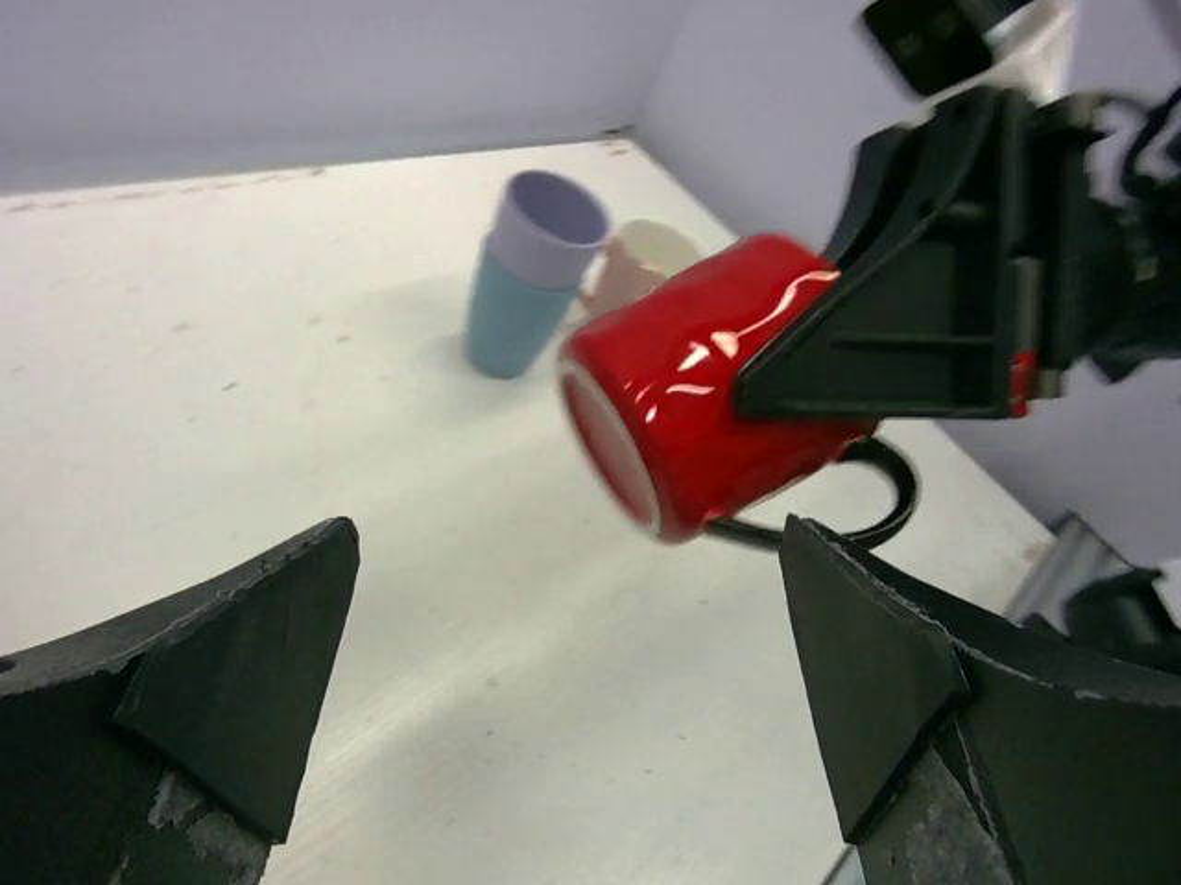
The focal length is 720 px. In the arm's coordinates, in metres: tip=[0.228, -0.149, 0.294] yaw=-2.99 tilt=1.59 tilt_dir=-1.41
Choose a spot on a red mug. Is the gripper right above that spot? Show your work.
Red mug: pixel (650, 369)
Going straight down, the gripper lands at: (371, 877)
Gap right in the picture ≈ 0.029 m
Gap up in the picture ≈ 0.085 m
Picture right, in the arm's axes = (cos(yaw), sin(yaw)) = (cos(-2.99), sin(-2.99)) = (-0.989, -0.151)
Picture up, in the arm's axes = (-sin(yaw), cos(yaw)) = (0.151, -0.989)
Move = gap right · picture right + gap up · picture up = 0.029 · (-0.989, -0.151) + 0.085 · (0.151, -0.989) = (-0.016, -0.088) m
Target = tip + move = (0.228, -0.149) + (-0.016, -0.088) = (0.212, -0.237) m
Distance to move = √((-0.016)² + (-0.088)²) = 0.089 m
Lined up (within 0.02 m)? 0.089 ≥ 0.02, so no
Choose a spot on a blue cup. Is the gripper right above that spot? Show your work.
Blue cup: pixel (513, 314)
Going straight down, the gripper lands at: (371, 877)
Gap right in the picture ≈ 0.019 m
Gap up in the picture ≈ 0.344 m
Picture right, in the arm's axes = (cos(yaw), sin(yaw)) = (cos(-2.99), sin(-2.99)) = (-0.989, -0.151)
Picture up, in the arm's axes = (-sin(yaw), cos(yaw)) = (0.151, -0.989)
Move = gap right · picture right + gap up · picture up = 0.019 · (-0.989, -0.151) + 0.344 · (0.151, -0.989) = (0.033, -0.343) m
Target = tip + move = (0.228, -0.149) + (0.033, -0.343) = (0.261, -0.492) m
Distance to move = √(0.033² + (-0.343)²) = 0.345 m
Lined up (within 0.02 m)? 0.345 ≥ 0.02, so no
